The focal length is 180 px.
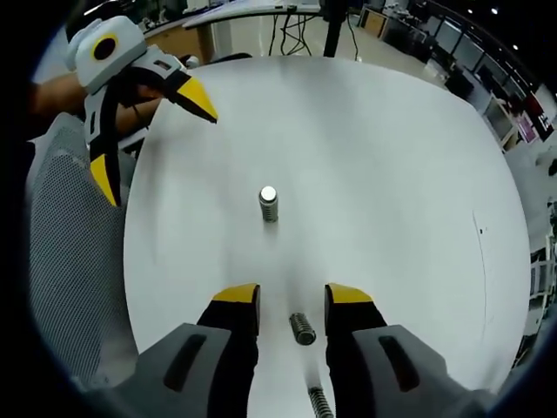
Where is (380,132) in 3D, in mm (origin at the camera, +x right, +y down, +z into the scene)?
(153, -118, 252)

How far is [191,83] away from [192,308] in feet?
0.707

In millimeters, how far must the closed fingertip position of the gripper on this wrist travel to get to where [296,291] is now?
47

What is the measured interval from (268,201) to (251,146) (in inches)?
4.51

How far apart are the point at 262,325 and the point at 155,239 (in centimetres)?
15.2

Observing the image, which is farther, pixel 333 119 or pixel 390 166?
pixel 333 119

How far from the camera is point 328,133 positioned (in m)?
0.241

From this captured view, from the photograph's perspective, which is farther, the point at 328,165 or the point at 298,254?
the point at 328,165

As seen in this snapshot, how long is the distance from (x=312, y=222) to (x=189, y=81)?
7.27 inches

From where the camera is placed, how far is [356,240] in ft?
0.616

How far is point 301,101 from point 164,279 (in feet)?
1.036

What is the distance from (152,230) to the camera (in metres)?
0.179

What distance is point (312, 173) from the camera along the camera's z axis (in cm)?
21.5

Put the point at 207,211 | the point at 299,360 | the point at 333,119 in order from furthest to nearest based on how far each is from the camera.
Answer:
the point at 333,119 > the point at 207,211 > the point at 299,360

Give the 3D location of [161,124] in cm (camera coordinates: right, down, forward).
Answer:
(-21.2, -14.0, 24.2)

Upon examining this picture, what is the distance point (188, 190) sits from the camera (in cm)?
20.0

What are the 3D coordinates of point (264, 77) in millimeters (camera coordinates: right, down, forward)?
(-41, -250, 293)

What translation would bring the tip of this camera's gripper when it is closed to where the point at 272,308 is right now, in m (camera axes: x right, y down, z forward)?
(-0.016, 0.037, 0.034)

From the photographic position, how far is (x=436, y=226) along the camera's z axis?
0.651ft

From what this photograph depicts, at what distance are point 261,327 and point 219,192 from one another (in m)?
0.152

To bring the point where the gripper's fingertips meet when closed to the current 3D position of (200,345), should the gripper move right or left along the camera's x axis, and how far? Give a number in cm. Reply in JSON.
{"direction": "left", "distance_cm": 3.6}

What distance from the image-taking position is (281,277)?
171 mm

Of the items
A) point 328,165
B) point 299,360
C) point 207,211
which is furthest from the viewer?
point 328,165

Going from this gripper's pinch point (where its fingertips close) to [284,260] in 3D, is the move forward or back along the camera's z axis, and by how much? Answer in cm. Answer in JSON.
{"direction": "forward", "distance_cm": 5.2}

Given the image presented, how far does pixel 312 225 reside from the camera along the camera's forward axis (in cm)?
19.2

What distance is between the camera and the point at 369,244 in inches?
7.36

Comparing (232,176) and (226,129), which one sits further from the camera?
(226,129)
